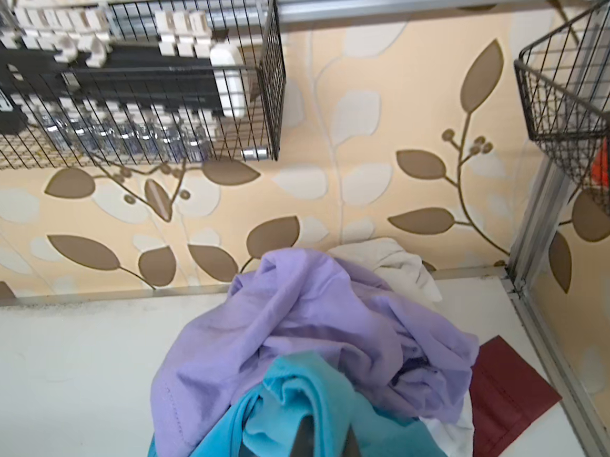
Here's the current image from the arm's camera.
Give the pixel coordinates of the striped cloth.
no striped cloth in this image
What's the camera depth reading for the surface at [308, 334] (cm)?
33.9
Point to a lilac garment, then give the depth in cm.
[299, 320], 34.6 cm
